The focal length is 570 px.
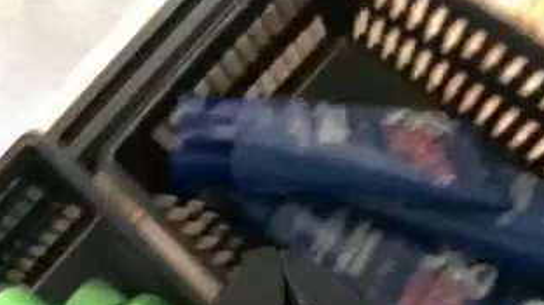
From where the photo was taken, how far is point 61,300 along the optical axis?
0.690 ft

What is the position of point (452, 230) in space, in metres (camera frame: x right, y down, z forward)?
(0.055, 0.024, 0.177)

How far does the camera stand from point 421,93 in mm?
210

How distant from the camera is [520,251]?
173 mm

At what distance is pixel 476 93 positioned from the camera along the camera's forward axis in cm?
19.1

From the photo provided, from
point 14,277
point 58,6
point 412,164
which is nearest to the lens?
point 412,164

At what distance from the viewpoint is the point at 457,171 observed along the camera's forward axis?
173 millimetres

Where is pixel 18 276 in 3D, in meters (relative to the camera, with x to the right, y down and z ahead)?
(-0.097, 0.047, 0.206)

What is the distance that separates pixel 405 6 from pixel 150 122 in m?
0.089

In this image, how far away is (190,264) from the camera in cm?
15.8

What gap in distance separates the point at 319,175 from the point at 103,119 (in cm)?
8.1

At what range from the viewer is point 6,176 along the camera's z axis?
0.592 feet

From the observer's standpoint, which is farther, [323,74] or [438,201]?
[323,74]

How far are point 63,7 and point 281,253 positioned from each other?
4.304 ft

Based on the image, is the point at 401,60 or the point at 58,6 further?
the point at 58,6

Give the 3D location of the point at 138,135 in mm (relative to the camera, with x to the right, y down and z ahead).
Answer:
(-42, -5, 174)

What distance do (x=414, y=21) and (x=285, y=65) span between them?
48 millimetres

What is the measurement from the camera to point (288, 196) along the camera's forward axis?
0.181 meters

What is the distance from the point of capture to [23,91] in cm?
123.3

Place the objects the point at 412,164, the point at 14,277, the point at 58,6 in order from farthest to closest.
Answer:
the point at 58,6
the point at 14,277
the point at 412,164

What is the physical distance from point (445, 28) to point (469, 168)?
43 mm

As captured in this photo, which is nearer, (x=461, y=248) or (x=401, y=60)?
(x=461, y=248)

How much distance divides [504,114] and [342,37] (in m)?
0.067
